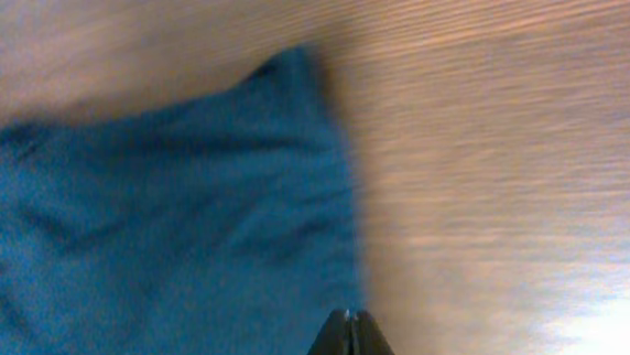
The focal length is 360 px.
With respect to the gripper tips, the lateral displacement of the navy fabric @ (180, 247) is 118 millimeters to the left.
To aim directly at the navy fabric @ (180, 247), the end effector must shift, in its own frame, down.
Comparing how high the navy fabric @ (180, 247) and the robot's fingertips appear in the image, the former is higher.
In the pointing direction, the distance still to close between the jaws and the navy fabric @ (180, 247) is 137 millimeters.
